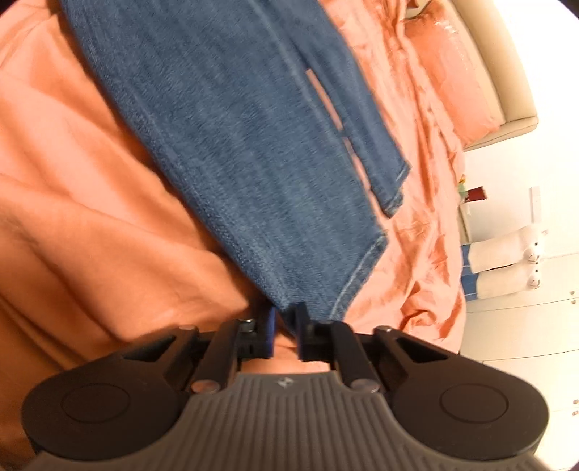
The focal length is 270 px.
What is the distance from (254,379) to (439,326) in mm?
483

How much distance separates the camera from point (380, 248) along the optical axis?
10.95 inches

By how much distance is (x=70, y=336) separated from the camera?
3.30 inches

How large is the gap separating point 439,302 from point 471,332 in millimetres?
1862

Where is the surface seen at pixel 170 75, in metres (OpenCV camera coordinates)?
(-0.070, -0.102, 0.128)

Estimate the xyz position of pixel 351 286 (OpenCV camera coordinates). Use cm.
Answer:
(5.5, 3.6, 22.5)

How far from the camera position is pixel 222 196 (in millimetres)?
143

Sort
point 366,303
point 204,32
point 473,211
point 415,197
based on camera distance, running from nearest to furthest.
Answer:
point 204,32
point 366,303
point 415,197
point 473,211

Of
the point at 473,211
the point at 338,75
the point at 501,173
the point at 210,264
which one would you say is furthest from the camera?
the point at 473,211

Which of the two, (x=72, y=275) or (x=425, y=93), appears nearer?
(x=72, y=275)

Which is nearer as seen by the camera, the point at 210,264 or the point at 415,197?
the point at 210,264

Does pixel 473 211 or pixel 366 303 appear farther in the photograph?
pixel 473 211

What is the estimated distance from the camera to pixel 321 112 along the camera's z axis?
9.89 inches

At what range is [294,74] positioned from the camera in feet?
0.76

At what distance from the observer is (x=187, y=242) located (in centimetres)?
13.1

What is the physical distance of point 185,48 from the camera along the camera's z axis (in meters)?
0.14

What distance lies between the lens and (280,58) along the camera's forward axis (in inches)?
8.68

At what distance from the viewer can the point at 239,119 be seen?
165mm

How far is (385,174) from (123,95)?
0.32 m

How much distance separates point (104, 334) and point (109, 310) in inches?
0.49

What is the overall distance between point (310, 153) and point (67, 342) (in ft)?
0.71

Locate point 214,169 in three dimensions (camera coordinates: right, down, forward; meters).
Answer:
(-0.040, -0.042, 0.142)

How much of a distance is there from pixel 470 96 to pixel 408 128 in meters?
0.83
